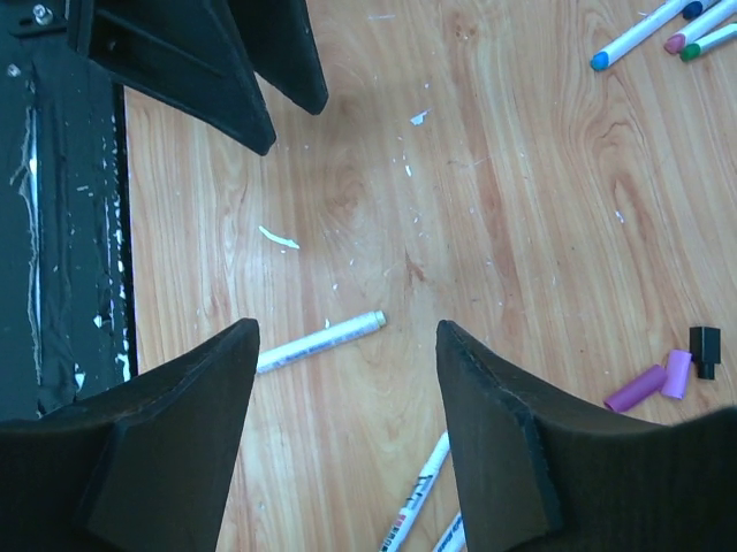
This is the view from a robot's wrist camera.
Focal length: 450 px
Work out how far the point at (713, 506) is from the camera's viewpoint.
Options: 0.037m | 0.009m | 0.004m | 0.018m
0.037m
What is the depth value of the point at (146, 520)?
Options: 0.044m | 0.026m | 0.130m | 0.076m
0.076m
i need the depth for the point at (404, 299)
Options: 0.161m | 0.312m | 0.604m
0.312m
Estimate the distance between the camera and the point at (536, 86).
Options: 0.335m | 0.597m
0.335m
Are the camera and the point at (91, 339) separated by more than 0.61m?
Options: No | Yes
No
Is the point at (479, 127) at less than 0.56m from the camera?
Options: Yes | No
Yes
